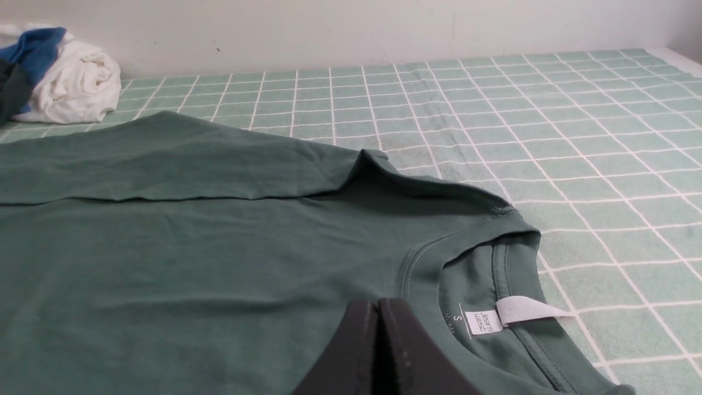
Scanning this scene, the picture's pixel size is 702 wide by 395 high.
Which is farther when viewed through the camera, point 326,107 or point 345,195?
point 326,107

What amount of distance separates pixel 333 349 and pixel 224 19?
0.699 m

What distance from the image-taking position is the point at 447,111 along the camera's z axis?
595mm

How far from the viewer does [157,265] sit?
0.368m

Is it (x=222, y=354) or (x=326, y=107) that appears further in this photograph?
(x=326, y=107)

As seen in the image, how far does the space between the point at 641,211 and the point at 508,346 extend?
199mm

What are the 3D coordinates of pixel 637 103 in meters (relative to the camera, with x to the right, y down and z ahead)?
(0.328, -0.122, 0.594)

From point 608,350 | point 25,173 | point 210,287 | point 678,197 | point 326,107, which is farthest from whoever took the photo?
point 326,107

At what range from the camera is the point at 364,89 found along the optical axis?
665 millimetres

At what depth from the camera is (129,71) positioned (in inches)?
28.93

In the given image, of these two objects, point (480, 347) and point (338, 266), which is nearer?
point (480, 347)

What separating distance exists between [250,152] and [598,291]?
0.324 meters

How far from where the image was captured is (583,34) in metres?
0.752

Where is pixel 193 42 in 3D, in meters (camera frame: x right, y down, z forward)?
(-0.240, -0.235, 0.715)

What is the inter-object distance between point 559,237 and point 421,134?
21.0 centimetres

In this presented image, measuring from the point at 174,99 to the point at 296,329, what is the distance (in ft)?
1.504

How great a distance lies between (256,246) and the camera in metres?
0.384

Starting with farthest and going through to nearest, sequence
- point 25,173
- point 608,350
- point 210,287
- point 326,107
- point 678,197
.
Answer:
point 326,107
point 25,173
point 678,197
point 210,287
point 608,350

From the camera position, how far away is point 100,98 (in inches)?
25.23

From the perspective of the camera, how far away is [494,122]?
0.562 m

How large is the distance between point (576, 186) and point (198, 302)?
0.328 metres

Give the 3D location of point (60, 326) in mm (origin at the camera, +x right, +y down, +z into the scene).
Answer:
(-193, 77, 321)

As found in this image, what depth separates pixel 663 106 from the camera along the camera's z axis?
0.585m
